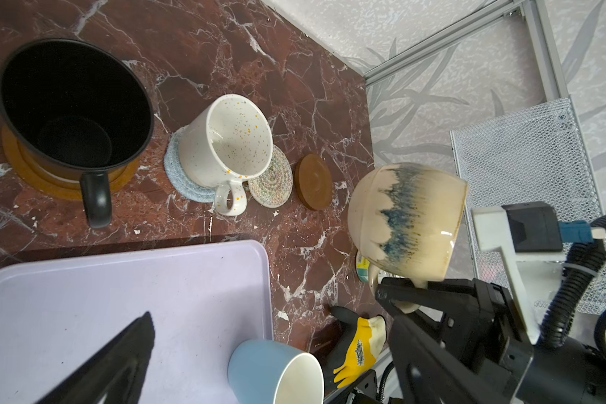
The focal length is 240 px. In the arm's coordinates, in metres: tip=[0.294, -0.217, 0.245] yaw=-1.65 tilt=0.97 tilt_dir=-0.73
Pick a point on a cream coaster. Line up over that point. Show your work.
Cream coaster: pixel (272, 179)
Going straight down, the gripper lands at: (125, 285)
Error right in the picture ≈ 0.207 m
Error up in the picture ≈ 0.148 m
Picture right, in the arm's axes = (cos(yaw), sin(yaw)) = (cos(-1.65), sin(-1.65)) = (-0.079, -0.997)
Picture up, in the arm's axes = (-sin(yaw), cos(yaw)) = (0.997, -0.079)
Move = error right × picture right + error up × picture up = 0.207 × (-0.079, -0.997) + 0.148 × (0.997, -0.079) = (0.131, -0.218) m
Target = tip + move = (0.294, -0.217) + (0.131, -0.218) = (0.425, -0.435) m
Length of the move = √(0.131² + (-0.218)²) = 0.254 m
Lined up before moving (within 0.02 m)? 0.254 ≥ 0.02, so no
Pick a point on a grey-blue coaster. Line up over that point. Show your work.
Grey-blue coaster: pixel (174, 163)
Going straight down, the gripper lands at: (125, 285)
Error right in the picture ≈ 0.038 m
Error up in the picture ≈ 0.135 m
Picture right, in the arm's axes = (cos(yaw), sin(yaw)) = (cos(-1.65), sin(-1.65)) = (-0.079, -0.997)
Picture up, in the arm's axes = (-sin(yaw), cos(yaw)) = (0.997, -0.079)
Move = error right × picture right + error up × picture up = 0.038 × (-0.079, -0.997) + 0.135 × (0.997, -0.079) = (0.132, -0.049) m
Target = tip + move = (0.294, -0.217) + (0.132, -0.049) = (0.426, -0.266) m
Length of the move = √(0.132² + (-0.049)²) = 0.141 m
Lined up before moving (within 0.02 m)? 0.141 ≥ 0.02, so no
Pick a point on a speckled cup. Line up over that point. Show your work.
Speckled cup: pixel (225, 144)
Going straight down, the gripper lands at: (125, 285)
Error right in the picture ≈ 0.103 m
Error up in the picture ≈ 0.175 m
Picture right, in the arm's axes = (cos(yaw), sin(yaw)) = (cos(-1.65), sin(-1.65)) = (-0.079, -0.997)
Picture up, in the arm's axes = (-sin(yaw), cos(yaw)) = (0.997, -0.079)
Move = error right × picture right + error up × picture up = 0.103 × (-0.079, -0.997) + 0.175 × (0.997, -0.079) = (0.166, -0.117) m
Target = tip + move = (0.294, -0.217) + (0.166, -0.117) = (0.460, -0.334) m
Length of the move = √(0.166² + (-0.117)²) = 0.203 m
Lined up before moving (within 0.02 m)? 0.203 ≥ 0.02, so no
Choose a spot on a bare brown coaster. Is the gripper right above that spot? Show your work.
Bare brown coaster: pixel (313, 182)
Going straight down, the gripper lands at: (125, 285)
Error right in the picture ≈ 0.315 m
Error up in the picture ≈ 0.163 m
Picture right, in the arm's axes = (cos(yaw), sin(yaw)) = (cos(-1.65), sin(-1.65)) = (-0.079, -0.997)
Picture up, in the arm's axes = (-sin(yaw), cos(yaw)) = (0.997, -0.079)
Move = error right × picture right + error up × picture up = 0.315 × (-0.079, -0.997) + 0.163 × (0.997, -0.079) = (0.138, -0.327) m
Target = tip + move = (0.294, -0.217) + (0.138, -0.327) = (0.432, -0.544) m
Length of the move = √(0.138² + (-0.327)²) = 0.355 m
Lined up (within 0.02 m)? 0.355 ≥ 0.02, so no
